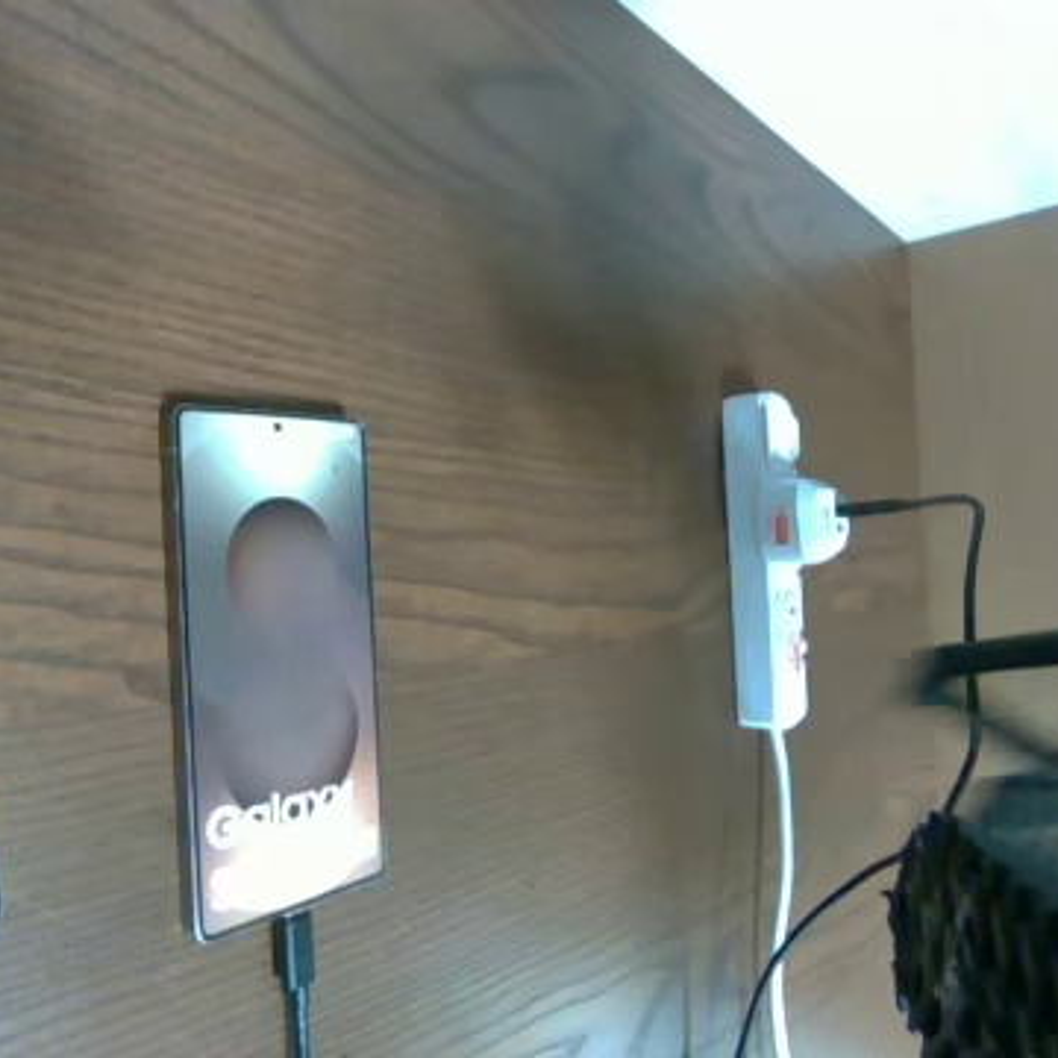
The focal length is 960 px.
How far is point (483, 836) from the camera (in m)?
0.40
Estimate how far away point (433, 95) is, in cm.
39.8
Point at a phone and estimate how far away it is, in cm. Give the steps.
Location: (268, 468)
Endpoints: (263, 409), (284, 908)
Apparent size = √((284 - 263)² + (908 - 409)²) = 499 px
Real size ≈ 16.0 cm
Distance = focal length · real size / apparent size = 960 · 16.0 / 499 = 30.8 cm
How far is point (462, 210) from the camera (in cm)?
40.9
